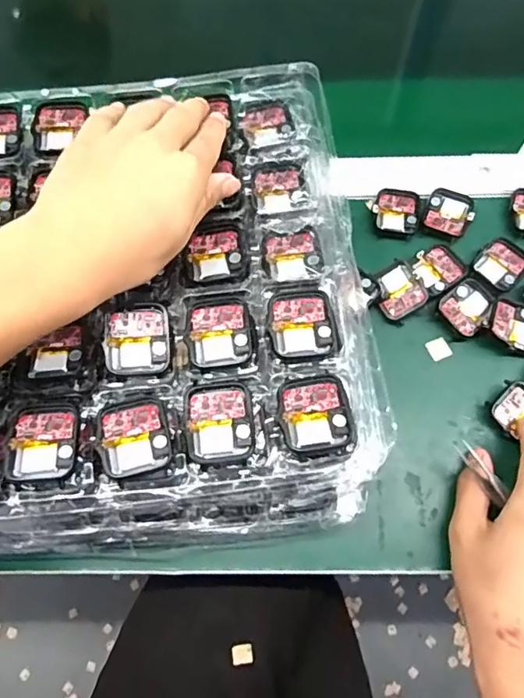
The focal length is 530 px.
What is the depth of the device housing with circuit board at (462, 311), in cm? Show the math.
Edge pixels: (449, 324), (488, 291)
Actual span ≈ 4.0 cm
Span in the image = √((488 − 449)² + (324 − 291)²) = 51 px
Distance from the camera = focal length × actual span ÷ span in the image = 530 × 4.0 ÷ 51 = 41.6 cm
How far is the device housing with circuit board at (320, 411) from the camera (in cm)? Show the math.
Edge pixels: (314, 378), (314, 456)
Actual span ≈ 4.3 cm
Span in the image = 456 − 378 = 78 px
Distance from the camera = focal length × actual span ÷ span in the image = 530 × 4.3 ÷ 78 = 29.2 cm
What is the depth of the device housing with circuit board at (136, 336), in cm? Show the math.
Edge pixels: (136, 307), (136, 375)
Actual span ≈ 4.0 cm
Span in the image = 375 − 307 = 68 px
Distance from the camera = focal length × actual span ÷ span in the image = 530 × 4.0 ÷ 68 = 31.2 cm
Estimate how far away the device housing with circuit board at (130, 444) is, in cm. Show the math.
Edge pixels: (135, 403), (135, 475)
Actual span ≈ 4.0 cm
Span in the image = 475 − 403 = 72 px
Distance from the camera = focal length × actual span ÷ span in the image = 530 × 4.0 ÷ 72 = 29.4 cm
